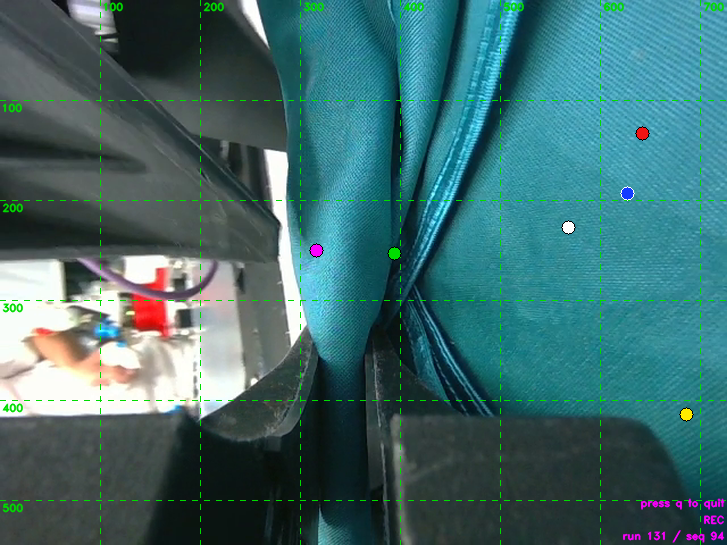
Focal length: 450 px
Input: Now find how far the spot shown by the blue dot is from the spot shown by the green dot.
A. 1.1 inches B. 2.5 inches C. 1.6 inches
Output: B
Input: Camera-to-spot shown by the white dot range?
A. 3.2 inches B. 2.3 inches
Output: A
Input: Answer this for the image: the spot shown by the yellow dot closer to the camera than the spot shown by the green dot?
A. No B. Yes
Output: B
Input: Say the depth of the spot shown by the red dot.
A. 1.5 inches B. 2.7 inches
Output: B
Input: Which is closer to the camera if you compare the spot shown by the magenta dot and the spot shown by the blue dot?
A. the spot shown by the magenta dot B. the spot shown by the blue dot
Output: B
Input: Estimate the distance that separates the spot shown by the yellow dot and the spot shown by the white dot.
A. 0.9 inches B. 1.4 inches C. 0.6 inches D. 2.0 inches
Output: B
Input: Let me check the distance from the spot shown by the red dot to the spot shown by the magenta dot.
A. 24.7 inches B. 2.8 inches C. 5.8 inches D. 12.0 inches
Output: B
